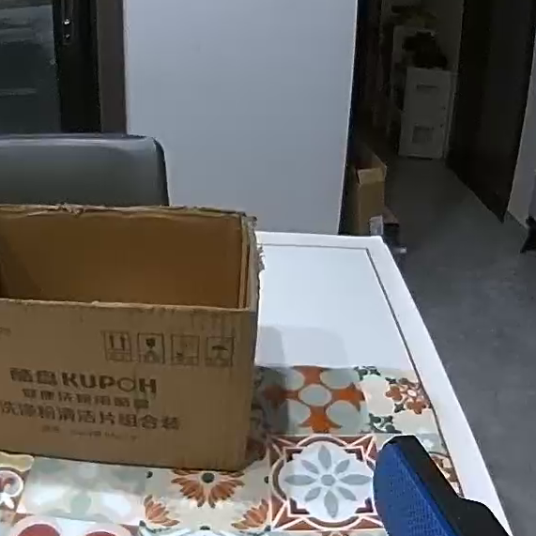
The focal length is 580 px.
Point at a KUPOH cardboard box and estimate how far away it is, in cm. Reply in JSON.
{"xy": [95, 361], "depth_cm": 37.1}
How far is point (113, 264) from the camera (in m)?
0.498
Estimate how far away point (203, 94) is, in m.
1.447
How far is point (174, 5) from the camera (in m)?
1.334
